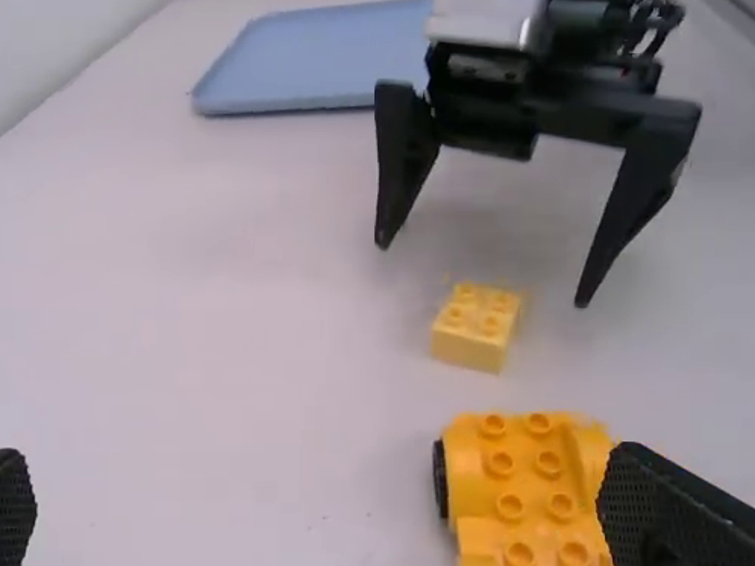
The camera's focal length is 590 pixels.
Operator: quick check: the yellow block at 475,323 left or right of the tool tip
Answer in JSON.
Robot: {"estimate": "right"}
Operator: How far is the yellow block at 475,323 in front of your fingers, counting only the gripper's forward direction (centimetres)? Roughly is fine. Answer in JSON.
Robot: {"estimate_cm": 16}
